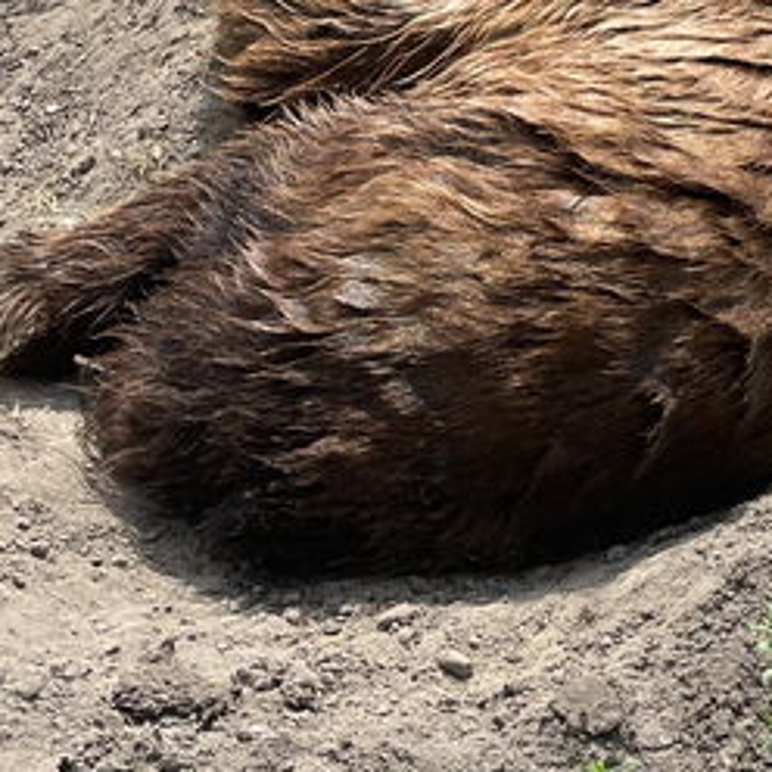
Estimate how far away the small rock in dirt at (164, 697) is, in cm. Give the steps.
Opposite edges: (111, 693), (233, 693)
Real size ≈ 18.1 cm
Size in pixels = 233 - 111 = 122 px
Focal length ≈ 2290 px
Distance = focal length × real size / size in pixels = 2290 × 18.1 / 122 = 339.7 cm
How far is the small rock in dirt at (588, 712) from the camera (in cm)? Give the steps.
Opposite edges: (550, 708), (627, 708)
Real size ≈ 11.1 cm
Size in pixels = 627 - 550 = 77 px
Distance = focal length × real size / size in pixels = 2290 × 11.1 / 77 = 330.1 cm
